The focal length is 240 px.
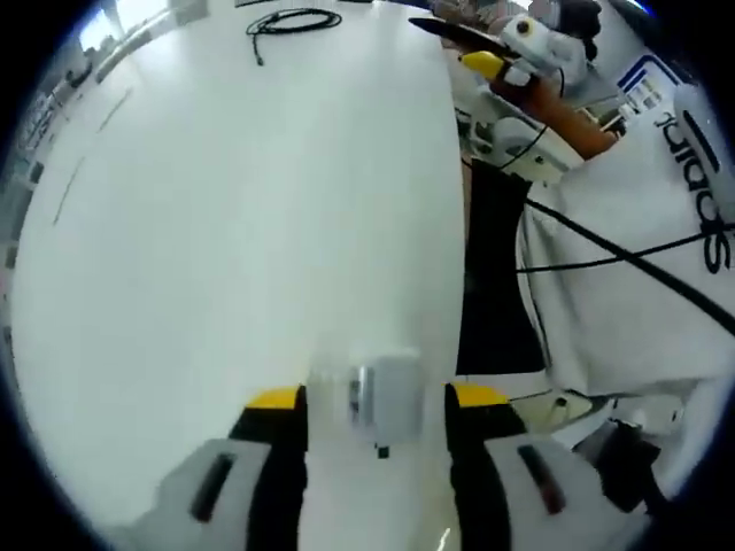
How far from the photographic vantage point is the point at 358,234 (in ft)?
0.517

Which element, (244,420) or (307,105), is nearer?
(244,420)

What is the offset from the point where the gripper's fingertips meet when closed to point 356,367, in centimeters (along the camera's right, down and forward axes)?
(-0.7, 0.6, 1.5)

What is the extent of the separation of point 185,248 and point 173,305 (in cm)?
4.3

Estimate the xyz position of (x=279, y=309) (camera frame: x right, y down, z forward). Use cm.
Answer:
(-5.7, 2.2, 14.0)

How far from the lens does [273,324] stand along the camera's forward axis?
138mm

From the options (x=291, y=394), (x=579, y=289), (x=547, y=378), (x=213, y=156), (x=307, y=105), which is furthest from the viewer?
(x=547, y=378)

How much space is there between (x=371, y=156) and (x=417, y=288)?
0.351ft

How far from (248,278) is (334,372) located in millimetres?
81

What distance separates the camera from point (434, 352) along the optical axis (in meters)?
0.147

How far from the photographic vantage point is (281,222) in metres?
0.152

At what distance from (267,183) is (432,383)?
181 mm

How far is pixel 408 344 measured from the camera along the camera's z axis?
147 mm

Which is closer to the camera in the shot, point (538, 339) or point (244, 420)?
point (244, 420)

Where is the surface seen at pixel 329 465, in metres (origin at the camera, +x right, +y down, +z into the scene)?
(-0.029, 0.127, 0.121)

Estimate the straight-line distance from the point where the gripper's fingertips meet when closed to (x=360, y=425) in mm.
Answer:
45

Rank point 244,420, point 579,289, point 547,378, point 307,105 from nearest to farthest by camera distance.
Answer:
point 244,420, point 307,105, point 579,289, point 547,378

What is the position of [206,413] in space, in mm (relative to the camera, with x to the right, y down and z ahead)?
(-114, 96, 115)

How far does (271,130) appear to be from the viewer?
168 mm

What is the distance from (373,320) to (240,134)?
192mm

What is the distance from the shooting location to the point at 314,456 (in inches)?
4.77

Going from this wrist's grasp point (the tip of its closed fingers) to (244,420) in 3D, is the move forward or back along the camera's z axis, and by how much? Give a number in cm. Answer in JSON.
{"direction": "back", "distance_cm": 5.1}

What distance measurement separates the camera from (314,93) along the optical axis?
0.602 ft

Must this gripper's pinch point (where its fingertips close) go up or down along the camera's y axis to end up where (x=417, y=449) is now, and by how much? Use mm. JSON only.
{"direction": "down", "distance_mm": 69}

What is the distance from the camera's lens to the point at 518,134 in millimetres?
338

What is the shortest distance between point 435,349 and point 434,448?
2.92 inches
